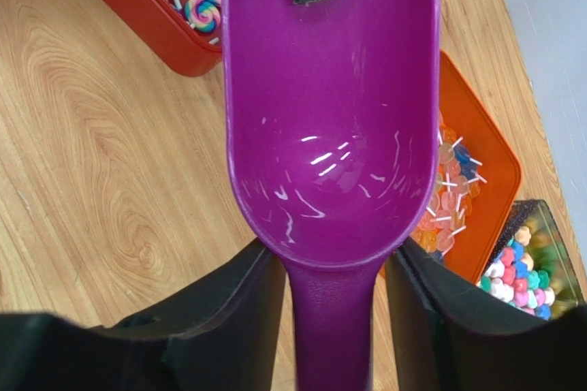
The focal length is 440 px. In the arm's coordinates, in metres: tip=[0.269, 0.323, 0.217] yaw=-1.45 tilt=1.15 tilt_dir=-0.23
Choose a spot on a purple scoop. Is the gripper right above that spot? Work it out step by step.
Purple scoop: pixel (330, 148)
Spot straight below the gripper: (164, 244)
Error right in the picture: about -0.015 m (as if seen from straight overhead; perspective puts the point's pixel right of the landing spot)
Error up in the picture: about 0.025 m
Picture right, in the arm's axes = (cos(yaw), sin(yaw)) = (cos(-1.45), sin(-1.45)) = (0.121, -0.993)
Picture up, in the arm's axes = (-sin(yaw), cos(yaw)) = (0.993, 0.121)
Move = error right * picture right + error up * picture up = -0.015 * (0.121, -0.993) + 0.025 * (0.993, 0.121) = (0.023, 0.018) m
Goal = tip + move = (0.269, 0.323) + (0.023, 0.018) = (0.292, 0.341) m
Length of the move = sqrt(0.023^2 + 0.018^2) = 0.029 m
Lined up (within 0.02 m)? 0.029 >= 0.02, so no
